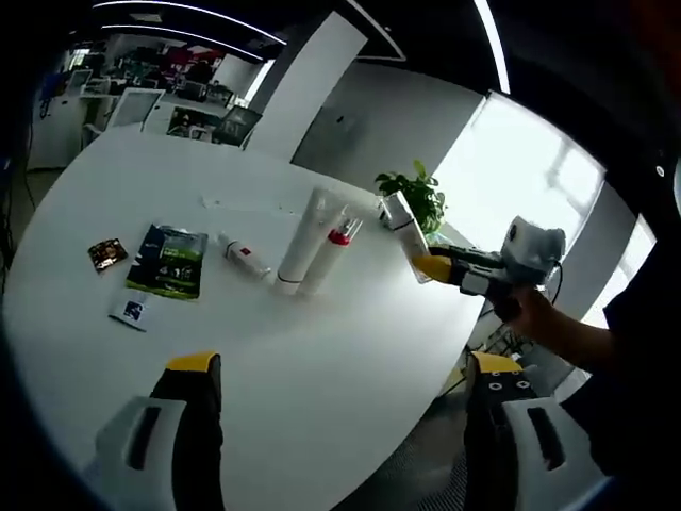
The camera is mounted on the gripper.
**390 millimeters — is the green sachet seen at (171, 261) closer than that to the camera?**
Yes.

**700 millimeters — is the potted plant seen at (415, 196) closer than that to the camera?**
No.

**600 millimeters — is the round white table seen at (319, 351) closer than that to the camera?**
Yes.

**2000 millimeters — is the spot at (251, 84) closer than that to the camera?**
No.

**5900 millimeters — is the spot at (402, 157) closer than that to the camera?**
Yes.

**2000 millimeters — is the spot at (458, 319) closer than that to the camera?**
Yes.

